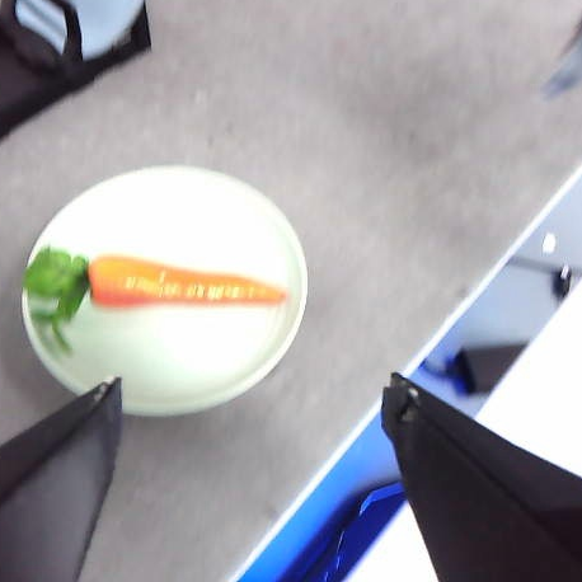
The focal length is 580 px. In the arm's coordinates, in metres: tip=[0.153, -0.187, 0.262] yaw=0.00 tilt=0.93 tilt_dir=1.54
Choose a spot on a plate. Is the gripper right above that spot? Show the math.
Plate: pixel (184, 358)
Spot straight below the gripper: (243, 553)
Gap right in the image ≈ -0.042 m
Gap up in the image ≈ 0.123 m
Image right, in the arm's axes = (cos(yaw), sin(yaw)) = (cos(0.00), sin(0.00)) = (1.000, 0.000)
Image up, in the arm's axes = (-sin(yaw), cos(yaw)) = (0.000, 1.000)
Move = gap right × image right + gap up × image up = -0.042 × (1.000, 0.000) + 0.123 × (0.000, 1.000) = (-0.042, 0.123) m
Goal = tip + move = (0.153, -0.187) + (-0.042, 0.123) = (0.111, -0.064) m
Length of the move = √((-0.042)² + 0.123²) = 0.130 m
Lined up (within 0.02 m)? 0.130 ≥ 0.02, so no
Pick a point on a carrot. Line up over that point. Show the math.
Carrot: pixel (60, 277)
Spot straight below the gripper: (243, 553)
Gap right in the image ≈ -0.129 m
Gap up in the image ≈ 0.172 m
Image right, in the arm's axes = (cos(yaw), sin(yaw)) = (cos(0.00), sin(0.00)) = (1.000, 0.000)
Image up, in the arm's axes = (-sin(yaw), cos(yaw)) = (0.000, 1.000)
Move = gap right × image right + gap up × image up = -0.129 × (1.000, 0.000) + 0.172 × (0.000, 1.000) = (-0.129, 0.172) m
Goal = tip + move = (0.153, -0.187) + (-0.129, 0.172) = (0.024, -0.015) m
Length of the move = √((-0.129)² + 0.172²) = 0.215 m
Lined up already (within 0.02 m)? 0.215 ≥ 0.02, so no
